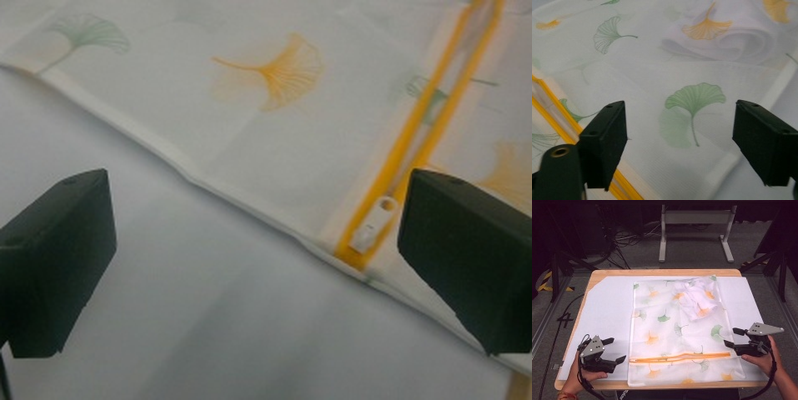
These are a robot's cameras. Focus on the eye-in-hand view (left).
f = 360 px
The orange zipper at pixel [436, 117] is at a depth of 202 millimetres.
The surface at [479, 24] sits 268 millimetres from the camera.
Along the camera's viewing axis, the surface at [487, 347] is 79 millimetres out.
In this image, the depth of the surface at [7, 97] is roughly 198 millimetres.
Of the surface at [10, 202] and the surface at [261, 368], the more distant from the viewpoint is the surface at [10, 202].
In camera coordinates, the surface at [391, 280] has a depth of 139 millimetres.
The distance of the orange zipper at pixel [436, 117] from the surface at [391, 280] is about 107 millimetres.
The surface at [234, 48] is at a depth of 218 millimetres.
